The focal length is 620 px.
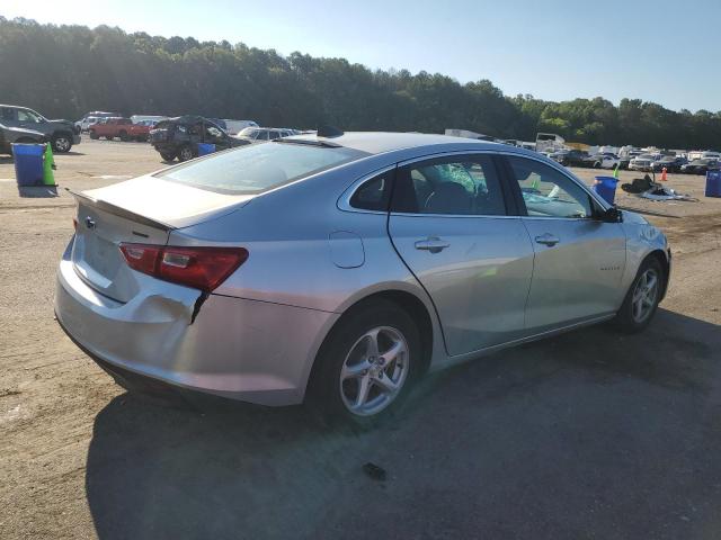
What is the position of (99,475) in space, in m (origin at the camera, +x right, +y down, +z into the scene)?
(-1.20, 0.95, 2.86)

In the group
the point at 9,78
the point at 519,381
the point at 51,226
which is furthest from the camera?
the point at 9,78

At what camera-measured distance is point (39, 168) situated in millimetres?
12883

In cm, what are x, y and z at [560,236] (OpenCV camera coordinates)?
(137, -23, 427)

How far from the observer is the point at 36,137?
21250mm

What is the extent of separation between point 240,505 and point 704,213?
653 inches

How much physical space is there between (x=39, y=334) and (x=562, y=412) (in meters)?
3.60

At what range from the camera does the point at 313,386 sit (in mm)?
3084

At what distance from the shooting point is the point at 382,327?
3.28 metres

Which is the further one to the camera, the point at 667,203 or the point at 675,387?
the point at 667,203

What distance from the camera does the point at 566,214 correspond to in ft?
14.9

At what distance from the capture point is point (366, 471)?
3.01 m

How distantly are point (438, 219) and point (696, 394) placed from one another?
225 centimetres

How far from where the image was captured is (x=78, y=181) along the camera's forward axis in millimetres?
14430

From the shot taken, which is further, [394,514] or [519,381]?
[519,381]

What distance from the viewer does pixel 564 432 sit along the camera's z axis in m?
3.55

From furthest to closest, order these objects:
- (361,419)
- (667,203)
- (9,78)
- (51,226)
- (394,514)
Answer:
1. (9,78)
2. (667,203)
3. (51,226)
4. (361,419)
5. (394,514)

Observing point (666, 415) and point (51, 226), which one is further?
point (51, 226)

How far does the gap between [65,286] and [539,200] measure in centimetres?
312

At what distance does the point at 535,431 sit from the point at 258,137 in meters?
26.7

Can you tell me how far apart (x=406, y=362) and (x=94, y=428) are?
1.70m

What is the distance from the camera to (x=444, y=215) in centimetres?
363

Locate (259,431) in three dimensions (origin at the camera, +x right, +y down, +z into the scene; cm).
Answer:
(-54, 87, 334)
